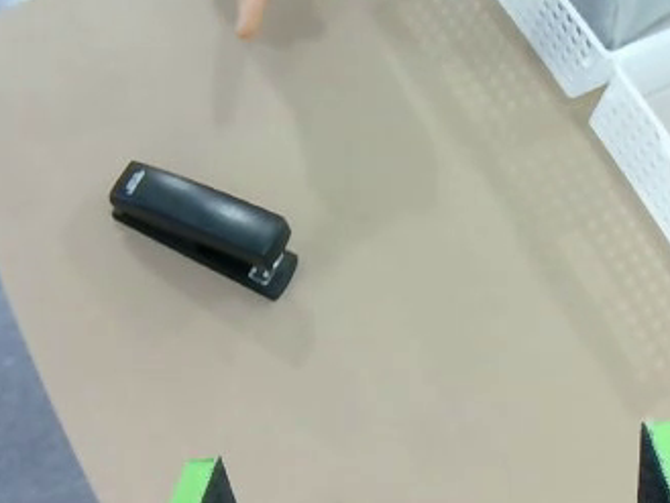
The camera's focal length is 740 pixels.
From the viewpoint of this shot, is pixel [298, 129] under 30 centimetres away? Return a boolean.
False
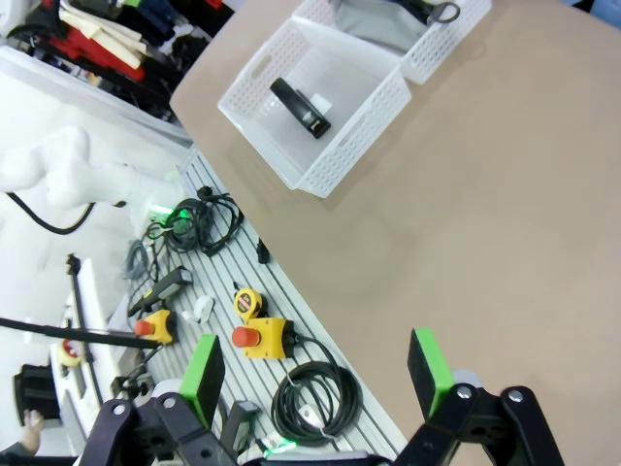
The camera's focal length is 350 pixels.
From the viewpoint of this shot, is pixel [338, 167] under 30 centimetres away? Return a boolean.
False
